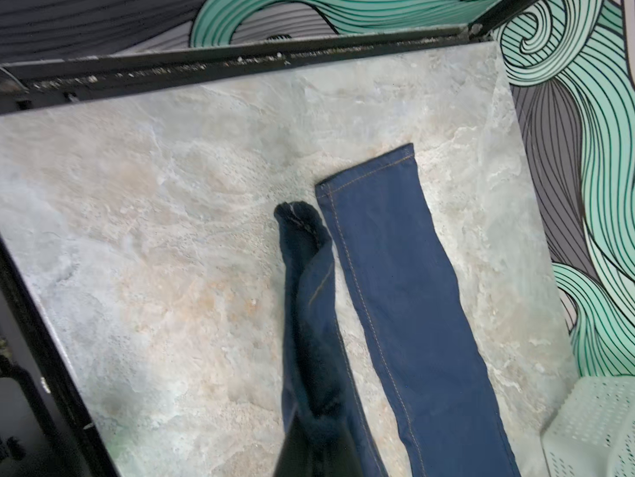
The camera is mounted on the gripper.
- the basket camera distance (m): 0.447
